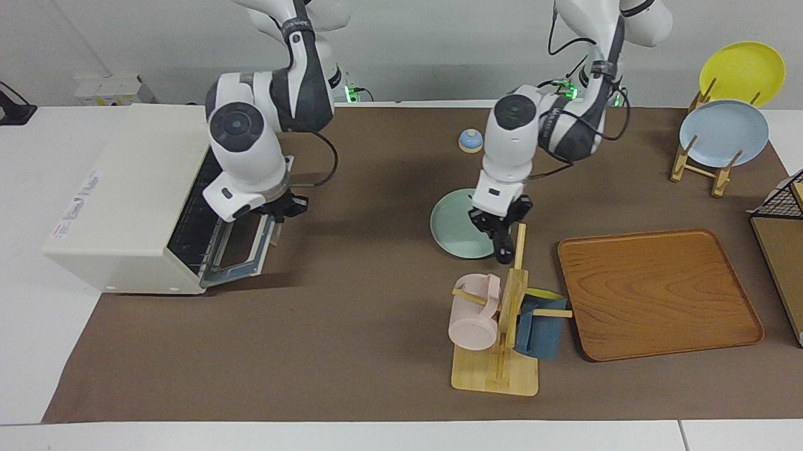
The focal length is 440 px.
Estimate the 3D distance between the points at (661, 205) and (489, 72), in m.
1.093
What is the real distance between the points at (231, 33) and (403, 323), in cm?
142.2
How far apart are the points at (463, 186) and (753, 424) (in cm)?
73.5
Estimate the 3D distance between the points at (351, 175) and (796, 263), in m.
1.033
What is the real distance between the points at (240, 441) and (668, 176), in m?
1.076
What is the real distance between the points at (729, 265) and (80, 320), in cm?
135.1
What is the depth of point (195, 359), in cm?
83.8
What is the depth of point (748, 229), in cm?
103.1
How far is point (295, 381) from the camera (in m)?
0.820
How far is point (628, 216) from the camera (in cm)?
104.2
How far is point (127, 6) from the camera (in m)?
1.612
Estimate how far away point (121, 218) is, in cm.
77.6
